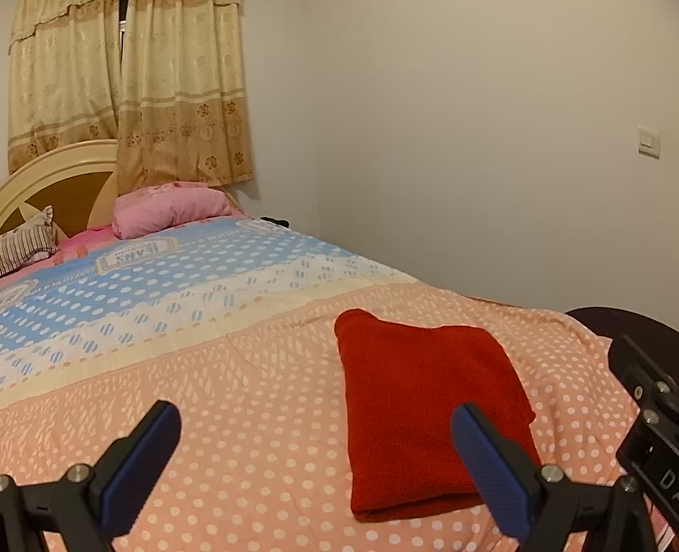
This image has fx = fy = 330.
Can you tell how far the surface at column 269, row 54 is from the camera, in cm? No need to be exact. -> 184 cm.
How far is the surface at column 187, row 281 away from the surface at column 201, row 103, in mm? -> approx 1475 mm
